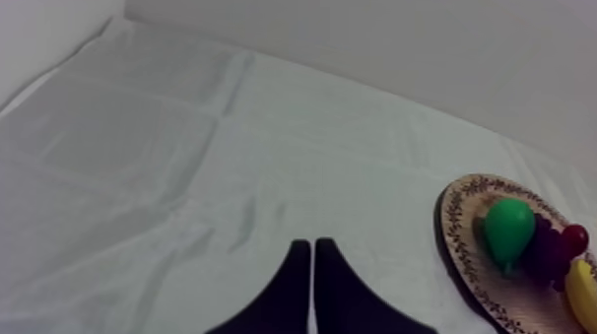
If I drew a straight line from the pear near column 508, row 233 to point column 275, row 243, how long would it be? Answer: 10.1 inches
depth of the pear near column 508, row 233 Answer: 14.7 inches
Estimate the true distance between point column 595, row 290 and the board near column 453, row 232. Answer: 8.0 inches
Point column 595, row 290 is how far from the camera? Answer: 13.1 inches
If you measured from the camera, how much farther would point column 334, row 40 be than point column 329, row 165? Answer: 6.8 inches
